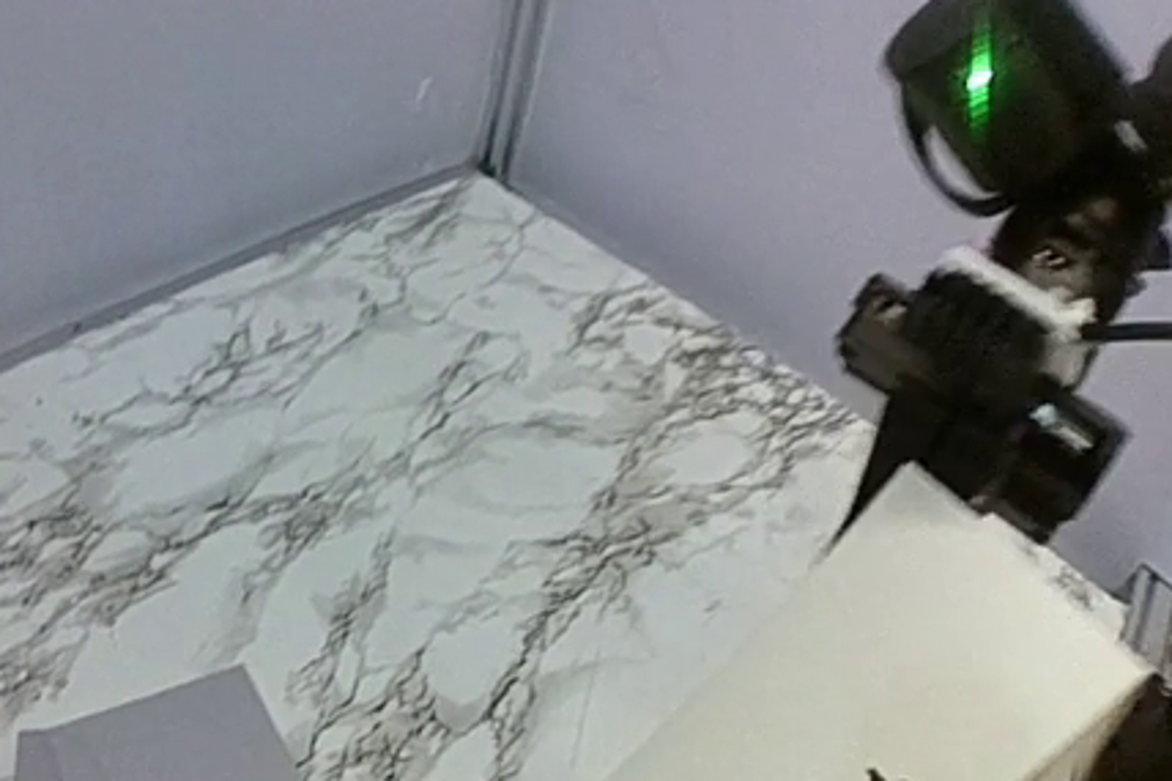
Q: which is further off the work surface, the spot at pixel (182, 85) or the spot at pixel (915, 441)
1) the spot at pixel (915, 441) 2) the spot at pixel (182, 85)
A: 1) the spot at pixel (915, 441)
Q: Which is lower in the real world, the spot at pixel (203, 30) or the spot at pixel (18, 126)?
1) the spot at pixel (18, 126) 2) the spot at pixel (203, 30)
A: 1) the spot at pixel (18, 126)
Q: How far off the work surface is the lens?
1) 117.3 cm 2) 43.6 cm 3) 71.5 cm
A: 2) 43.6 cm
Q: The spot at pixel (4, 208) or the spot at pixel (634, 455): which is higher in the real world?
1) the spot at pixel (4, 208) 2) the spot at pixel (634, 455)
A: 1) the spot at pixel (4, 208)
